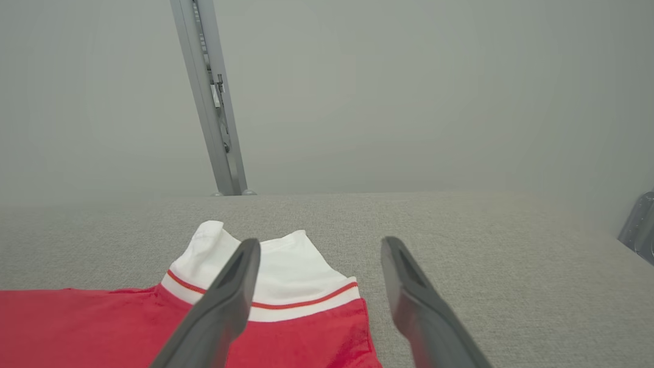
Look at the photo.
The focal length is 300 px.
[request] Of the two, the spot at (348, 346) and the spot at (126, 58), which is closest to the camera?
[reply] The spot at (348, 346)
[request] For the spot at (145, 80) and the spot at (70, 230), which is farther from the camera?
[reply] The spot at (145, 80)
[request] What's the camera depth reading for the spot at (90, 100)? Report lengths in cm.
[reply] About 63.0 cm
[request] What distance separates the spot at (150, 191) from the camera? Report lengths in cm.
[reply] About 71.2 cm
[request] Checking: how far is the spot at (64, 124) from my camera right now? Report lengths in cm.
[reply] About 65.3 cm
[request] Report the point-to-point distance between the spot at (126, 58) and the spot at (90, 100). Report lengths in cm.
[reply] About 13.1 cm
